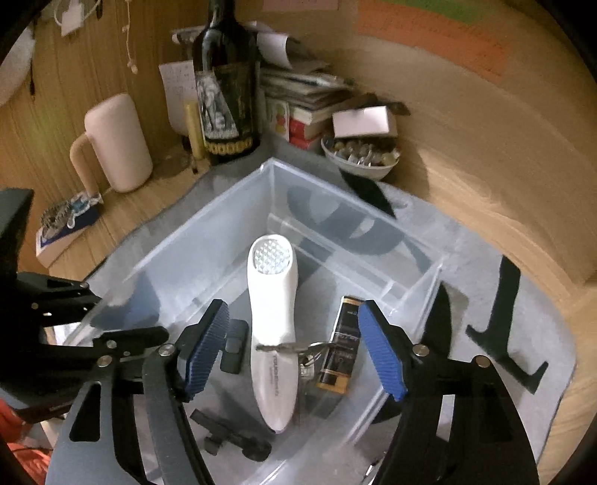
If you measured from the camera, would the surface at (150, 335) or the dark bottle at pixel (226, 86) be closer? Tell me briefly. The closer one is the surface at (150, 335).
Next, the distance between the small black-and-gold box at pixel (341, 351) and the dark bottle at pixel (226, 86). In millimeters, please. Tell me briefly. roughly 271 millimeters
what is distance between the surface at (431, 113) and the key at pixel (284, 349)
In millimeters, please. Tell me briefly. My estimate is 325 millimeters.
